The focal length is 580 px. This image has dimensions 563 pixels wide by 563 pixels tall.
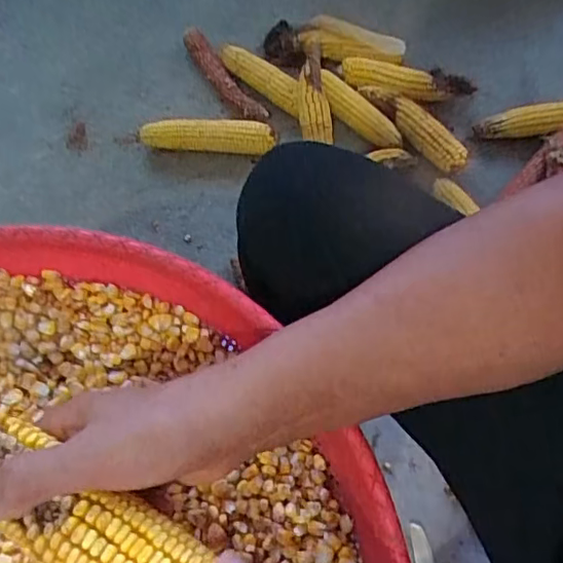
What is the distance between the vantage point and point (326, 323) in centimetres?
29.9

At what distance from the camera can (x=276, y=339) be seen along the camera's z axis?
0.297 meters

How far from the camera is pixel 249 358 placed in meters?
0.292

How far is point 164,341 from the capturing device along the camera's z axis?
394 mm

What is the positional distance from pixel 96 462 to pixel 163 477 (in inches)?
1.26

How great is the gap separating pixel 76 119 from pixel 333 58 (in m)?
0.435

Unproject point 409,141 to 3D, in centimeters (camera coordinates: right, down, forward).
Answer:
(20.1, -22.1, 91.8)

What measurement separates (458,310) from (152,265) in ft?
0.622

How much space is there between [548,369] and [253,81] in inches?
28.79

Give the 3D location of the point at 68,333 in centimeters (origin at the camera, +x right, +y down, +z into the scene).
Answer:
(-14.4, 3.5, 39.4)

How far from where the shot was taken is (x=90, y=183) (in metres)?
0.906

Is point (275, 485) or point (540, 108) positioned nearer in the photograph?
point (275, 485)

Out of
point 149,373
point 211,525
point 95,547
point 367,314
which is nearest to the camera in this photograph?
point 95,547

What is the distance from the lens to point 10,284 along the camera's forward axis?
15.80 inches

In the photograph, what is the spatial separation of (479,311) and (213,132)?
65.9 centimetres

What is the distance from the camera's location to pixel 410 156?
0.893m

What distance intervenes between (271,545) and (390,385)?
5.14 inches

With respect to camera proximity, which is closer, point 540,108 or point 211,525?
point 211,525

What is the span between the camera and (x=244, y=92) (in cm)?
92.4

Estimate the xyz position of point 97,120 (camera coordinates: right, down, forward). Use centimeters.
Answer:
(-29.1, -25.3, 91.8)

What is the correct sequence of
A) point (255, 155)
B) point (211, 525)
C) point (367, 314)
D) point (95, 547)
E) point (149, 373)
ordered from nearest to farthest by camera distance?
point (95, 547) < point (367, 314) < point (211, 525) < point (149, 373) < point (255, 155)

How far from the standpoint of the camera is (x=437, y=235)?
0.327 meters

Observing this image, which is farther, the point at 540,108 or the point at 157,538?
the point at 540,108
